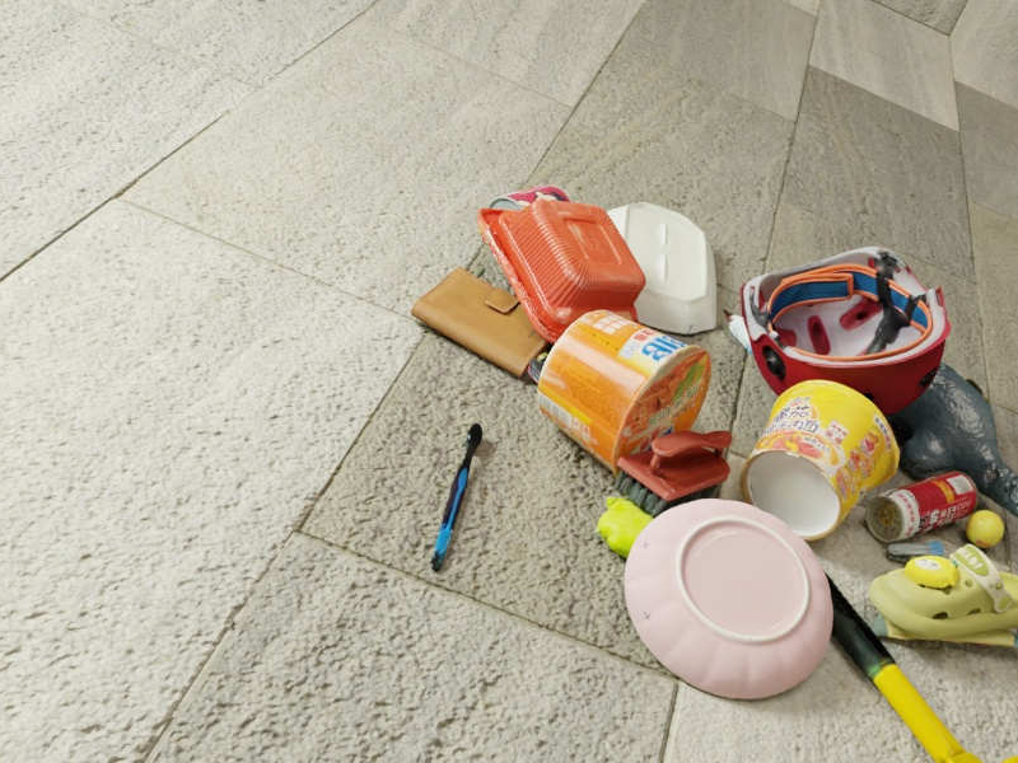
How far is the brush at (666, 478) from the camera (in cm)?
110.5
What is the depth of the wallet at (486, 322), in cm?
122.5
